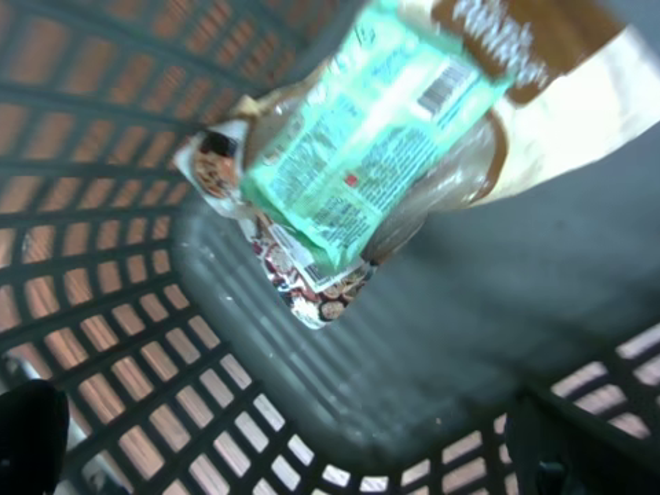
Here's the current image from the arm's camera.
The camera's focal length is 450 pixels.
With the gripper opened to 5.9 inches, will the pale green packet at (400, 96) fit between the fingers? -> yes
How big is the pale green packet at (400, 96) along its longest side? Tell me briefly. -> About 4.8 inches, I think.
